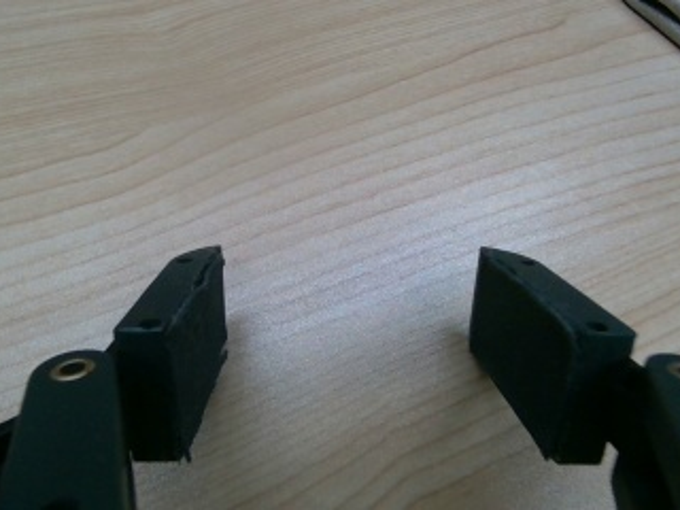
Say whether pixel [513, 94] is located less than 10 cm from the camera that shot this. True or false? false
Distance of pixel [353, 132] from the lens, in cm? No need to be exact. 14 cm
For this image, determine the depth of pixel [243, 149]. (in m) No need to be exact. 0.14 m
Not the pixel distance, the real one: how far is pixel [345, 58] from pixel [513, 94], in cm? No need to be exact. 6 cm
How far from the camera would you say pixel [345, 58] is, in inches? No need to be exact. 6 in
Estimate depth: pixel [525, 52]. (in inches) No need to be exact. 7 in
